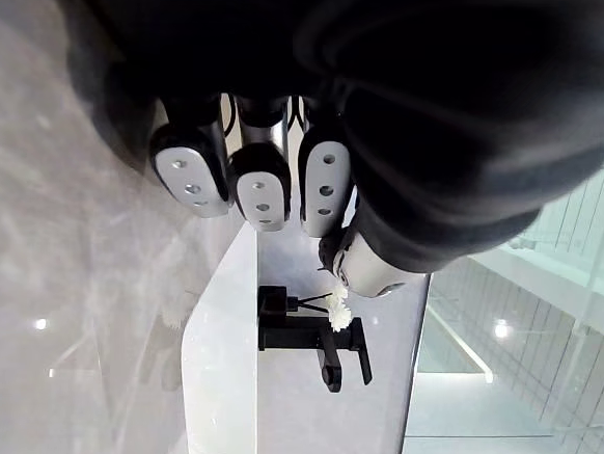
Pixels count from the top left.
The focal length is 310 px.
the black faucet at column 307, row 337 distance from lens: 18.3 in
depth of the spot at pixel column 374, row 228: 3.1 in
sensor-to-spot at pixel column 326, row 15 distance: 2.1 in
